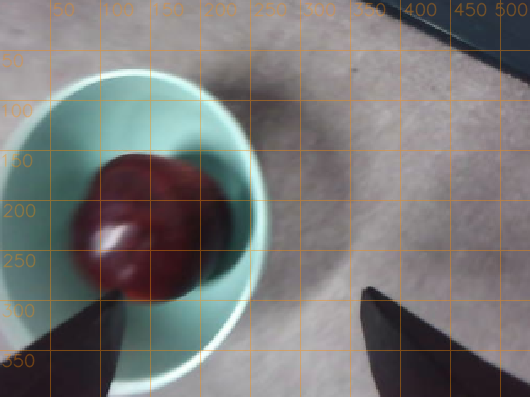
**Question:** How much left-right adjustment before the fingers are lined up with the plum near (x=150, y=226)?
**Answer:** 34 mm left

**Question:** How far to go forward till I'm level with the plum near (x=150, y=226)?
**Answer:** 53 mm

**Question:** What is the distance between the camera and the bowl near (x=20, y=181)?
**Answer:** 209 mm

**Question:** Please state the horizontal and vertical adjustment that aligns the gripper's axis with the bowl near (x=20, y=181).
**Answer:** 97 mm left, 0 mm up

